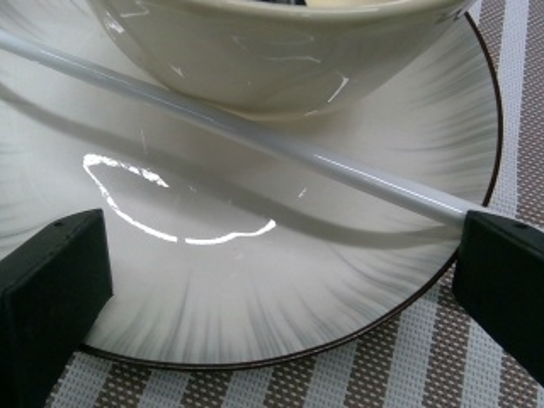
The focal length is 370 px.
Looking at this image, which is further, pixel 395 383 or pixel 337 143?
pixel 337 143

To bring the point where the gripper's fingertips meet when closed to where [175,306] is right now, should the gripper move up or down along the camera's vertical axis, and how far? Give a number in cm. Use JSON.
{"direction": "down", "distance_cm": 2.2}

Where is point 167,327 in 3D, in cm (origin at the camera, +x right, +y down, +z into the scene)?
(-2.7, 3.2, 9.3)

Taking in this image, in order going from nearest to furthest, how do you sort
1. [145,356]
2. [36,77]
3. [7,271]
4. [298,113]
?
[7,271] < [145,356] < [298,113] < [36,77]

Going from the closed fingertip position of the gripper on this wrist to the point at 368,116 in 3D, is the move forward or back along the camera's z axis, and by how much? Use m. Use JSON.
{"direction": "forward", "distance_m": 0.028}

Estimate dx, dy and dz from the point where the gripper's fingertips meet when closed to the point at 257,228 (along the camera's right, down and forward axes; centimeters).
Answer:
(-0.6, 0.2, 0.8)

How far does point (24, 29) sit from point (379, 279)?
0.484ft

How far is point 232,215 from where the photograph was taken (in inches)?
4.78

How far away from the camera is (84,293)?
0.239 feet

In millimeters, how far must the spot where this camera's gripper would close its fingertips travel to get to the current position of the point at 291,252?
11

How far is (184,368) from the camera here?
0.261ft

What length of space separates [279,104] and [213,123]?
0.02 meters

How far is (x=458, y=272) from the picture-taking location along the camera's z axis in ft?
0.30

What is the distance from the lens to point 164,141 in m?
0.13

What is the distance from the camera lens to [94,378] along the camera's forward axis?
0.10m

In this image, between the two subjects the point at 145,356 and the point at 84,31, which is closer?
the point at 145,356

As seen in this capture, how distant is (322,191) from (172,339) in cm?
6.8

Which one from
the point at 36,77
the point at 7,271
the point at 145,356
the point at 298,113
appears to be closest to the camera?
the point at 7,271

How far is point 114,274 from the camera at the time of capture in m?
0.10

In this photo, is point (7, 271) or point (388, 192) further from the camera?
point (388, 192)

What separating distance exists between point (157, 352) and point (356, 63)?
0.255ft

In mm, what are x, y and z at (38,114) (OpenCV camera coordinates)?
(-81, -31, 122)

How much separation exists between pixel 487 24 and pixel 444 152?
0.322 ft

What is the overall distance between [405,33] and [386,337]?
89 mm

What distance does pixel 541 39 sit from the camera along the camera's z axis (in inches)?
7.10

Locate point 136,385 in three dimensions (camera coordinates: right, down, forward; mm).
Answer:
(-39, 53, 105)

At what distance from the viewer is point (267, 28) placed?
6.6cm
